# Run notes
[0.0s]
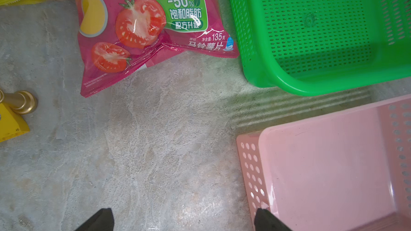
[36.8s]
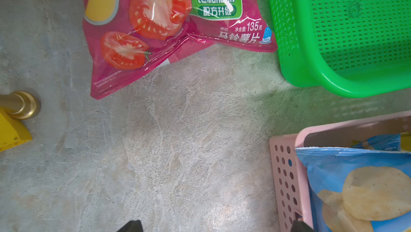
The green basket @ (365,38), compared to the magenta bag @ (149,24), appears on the right side in the image.
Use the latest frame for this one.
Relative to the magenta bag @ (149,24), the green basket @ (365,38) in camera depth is farther.
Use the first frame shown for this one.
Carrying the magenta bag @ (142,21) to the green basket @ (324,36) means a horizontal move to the right in the frame.
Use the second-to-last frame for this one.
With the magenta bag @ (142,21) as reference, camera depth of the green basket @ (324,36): farther.
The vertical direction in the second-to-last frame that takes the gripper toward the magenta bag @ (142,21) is up.
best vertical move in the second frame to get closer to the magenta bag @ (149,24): up
